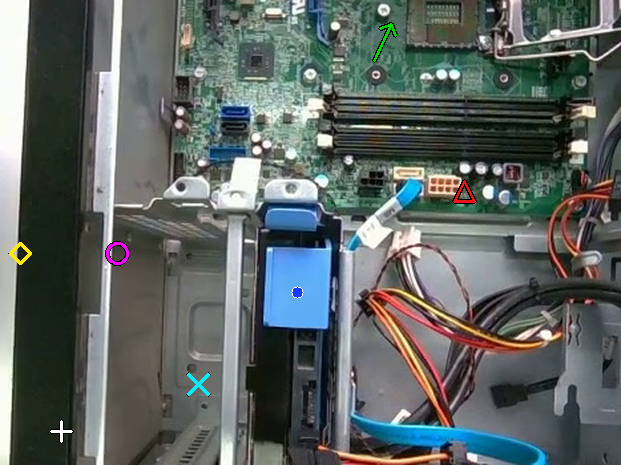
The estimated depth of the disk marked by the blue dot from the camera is 17.2 cm.
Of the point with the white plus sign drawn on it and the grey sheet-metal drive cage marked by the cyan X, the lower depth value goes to the point with the white plus sign drawn on it.
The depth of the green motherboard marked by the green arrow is 32.9 cm.
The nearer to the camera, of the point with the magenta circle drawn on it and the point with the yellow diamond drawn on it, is the point with the yellow diamond drawn on it.
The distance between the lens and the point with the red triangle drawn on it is 31.9 cm.
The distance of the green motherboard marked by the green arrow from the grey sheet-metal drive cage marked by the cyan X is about 25.1 cm.
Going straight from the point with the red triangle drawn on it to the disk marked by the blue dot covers 18.0 cm.
